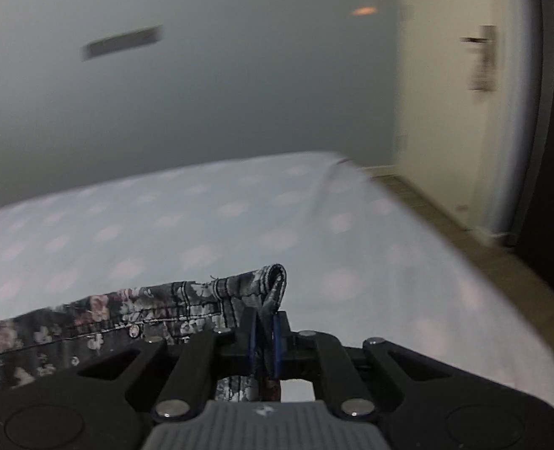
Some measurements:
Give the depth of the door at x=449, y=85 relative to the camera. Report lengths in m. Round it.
1.31m
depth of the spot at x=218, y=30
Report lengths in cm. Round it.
144cm
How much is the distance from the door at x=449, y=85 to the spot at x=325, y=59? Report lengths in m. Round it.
0.71m
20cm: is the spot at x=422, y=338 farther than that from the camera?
yes
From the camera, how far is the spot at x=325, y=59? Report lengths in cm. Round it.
163cm
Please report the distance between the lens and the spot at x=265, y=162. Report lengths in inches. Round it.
38in
